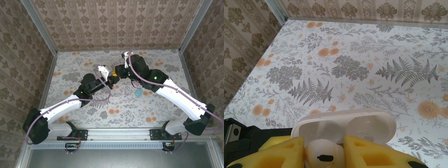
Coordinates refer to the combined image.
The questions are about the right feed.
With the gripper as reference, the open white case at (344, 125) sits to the right.
